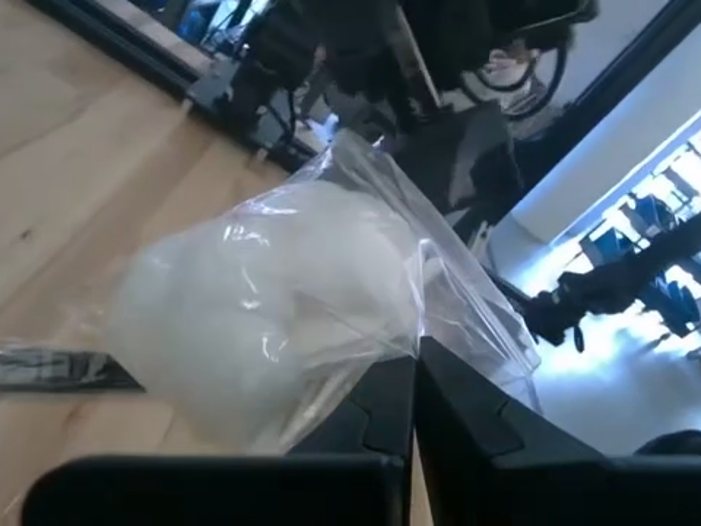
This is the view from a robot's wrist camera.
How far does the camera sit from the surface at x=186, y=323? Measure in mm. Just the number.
116
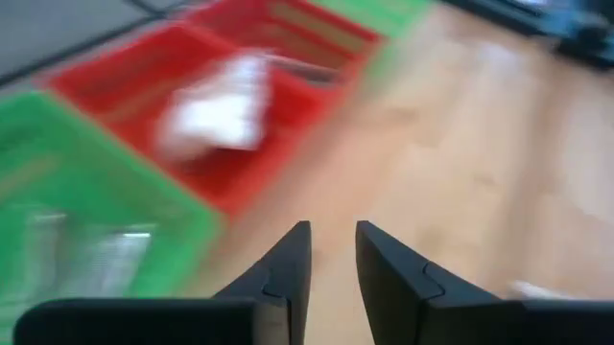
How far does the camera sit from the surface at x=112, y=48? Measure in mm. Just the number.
221
